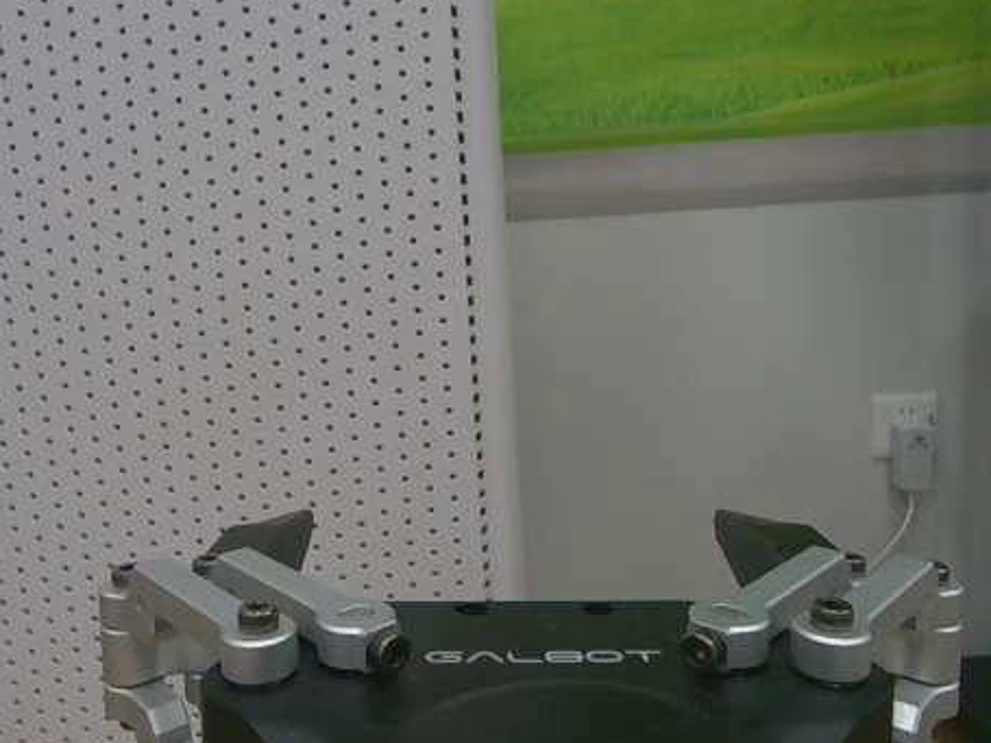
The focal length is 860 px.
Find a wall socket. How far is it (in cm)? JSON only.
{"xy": [915, 406], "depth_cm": 111.4}
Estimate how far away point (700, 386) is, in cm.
112.8
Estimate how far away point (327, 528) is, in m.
0.610
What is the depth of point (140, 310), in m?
0.593
